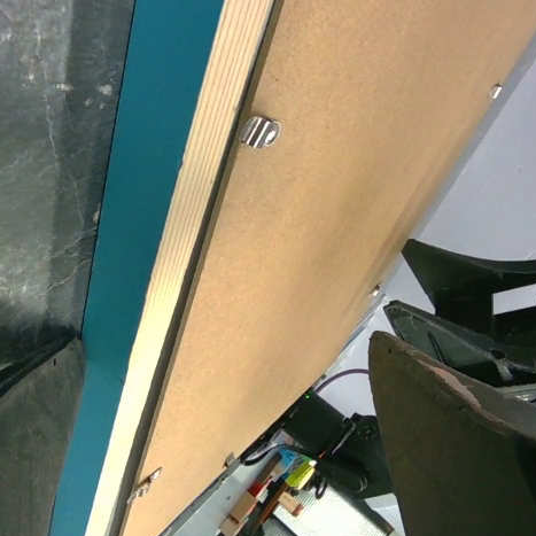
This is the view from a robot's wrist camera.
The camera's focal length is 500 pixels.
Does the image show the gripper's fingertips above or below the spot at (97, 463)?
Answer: above
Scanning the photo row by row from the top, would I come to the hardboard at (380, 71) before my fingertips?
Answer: yes
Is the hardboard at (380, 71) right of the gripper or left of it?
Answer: right
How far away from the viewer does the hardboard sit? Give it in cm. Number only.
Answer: 18.6
